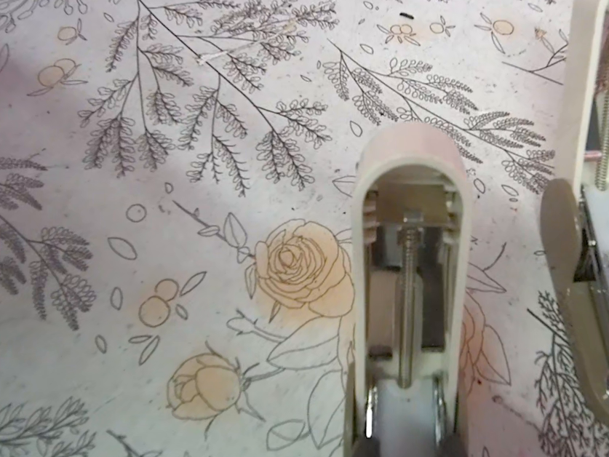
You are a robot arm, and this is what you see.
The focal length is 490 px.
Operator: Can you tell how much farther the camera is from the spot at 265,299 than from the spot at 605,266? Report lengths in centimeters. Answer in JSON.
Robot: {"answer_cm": 3.3}
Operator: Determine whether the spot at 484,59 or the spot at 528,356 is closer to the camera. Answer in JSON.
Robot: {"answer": "spot at 528,356"}
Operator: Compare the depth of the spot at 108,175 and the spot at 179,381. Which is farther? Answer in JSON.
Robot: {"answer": "spot at 108,175"}
